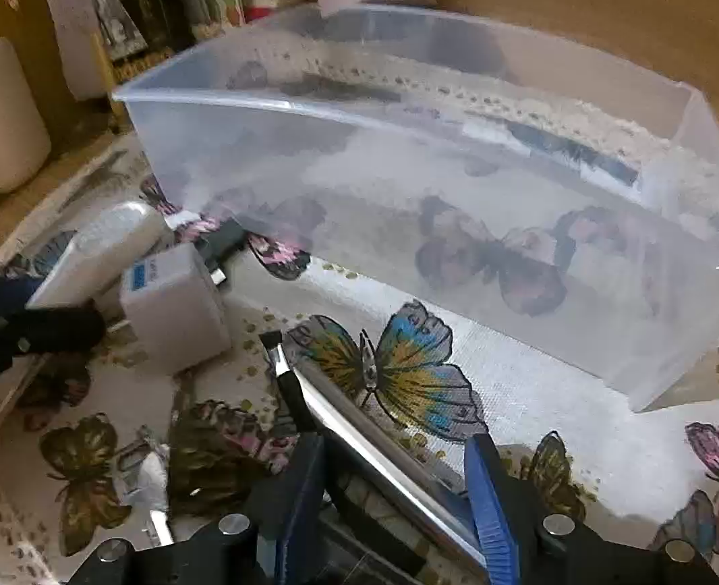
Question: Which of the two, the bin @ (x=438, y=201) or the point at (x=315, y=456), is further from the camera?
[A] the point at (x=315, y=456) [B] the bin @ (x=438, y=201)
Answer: B

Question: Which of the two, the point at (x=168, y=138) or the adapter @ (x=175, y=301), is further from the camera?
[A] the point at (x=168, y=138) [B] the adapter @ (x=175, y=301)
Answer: A

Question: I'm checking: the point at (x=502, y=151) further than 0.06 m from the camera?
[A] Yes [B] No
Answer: A

